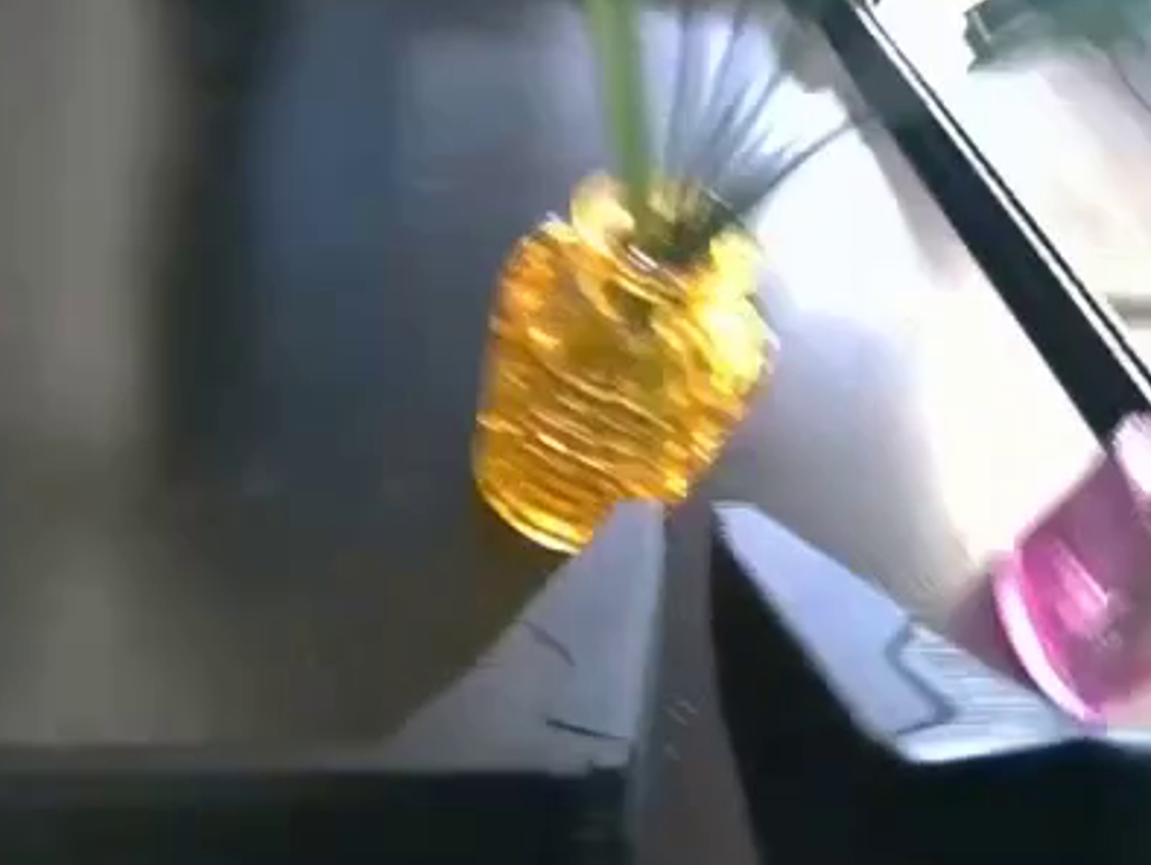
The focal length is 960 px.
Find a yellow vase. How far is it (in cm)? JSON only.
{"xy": [632, 340], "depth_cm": 22.6}
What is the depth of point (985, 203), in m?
0.470
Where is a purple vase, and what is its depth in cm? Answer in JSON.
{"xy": [1137, 574], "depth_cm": 26.3}
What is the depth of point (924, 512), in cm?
33.2
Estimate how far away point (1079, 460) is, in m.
0.377
